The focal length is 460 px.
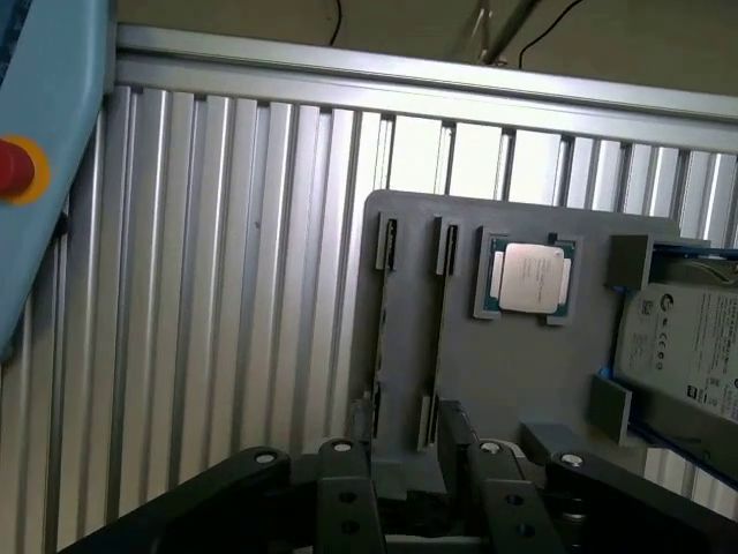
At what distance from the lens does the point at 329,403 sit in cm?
30.5

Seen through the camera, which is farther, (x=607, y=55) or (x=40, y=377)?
(x=607, y=55)

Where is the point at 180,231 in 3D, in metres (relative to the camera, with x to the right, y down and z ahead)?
(-0.122, -0.033, 0.294)

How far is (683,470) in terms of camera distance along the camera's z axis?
0.32 metres

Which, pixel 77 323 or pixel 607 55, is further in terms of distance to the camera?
pixel 607 55

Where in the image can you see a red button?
(13, 167)

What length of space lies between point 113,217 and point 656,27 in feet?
4.48

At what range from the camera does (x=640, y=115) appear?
0.30 m

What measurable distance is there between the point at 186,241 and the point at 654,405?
30.1 cm

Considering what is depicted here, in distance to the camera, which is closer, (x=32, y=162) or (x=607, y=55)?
(x=32, y=162)

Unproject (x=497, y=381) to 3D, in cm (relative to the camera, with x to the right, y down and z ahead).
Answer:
(8.6, 6.6, 30.0)

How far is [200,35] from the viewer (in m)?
0.28

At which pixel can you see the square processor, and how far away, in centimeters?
(531,278), 28.1 centimeters

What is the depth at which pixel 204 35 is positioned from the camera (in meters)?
0.28

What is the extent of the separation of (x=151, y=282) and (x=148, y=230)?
0.03m

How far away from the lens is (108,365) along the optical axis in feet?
0.98

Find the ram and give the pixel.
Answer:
[438,334]

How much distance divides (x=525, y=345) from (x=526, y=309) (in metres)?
0.03

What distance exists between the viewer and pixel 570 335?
299mm

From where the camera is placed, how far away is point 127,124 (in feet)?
0.94
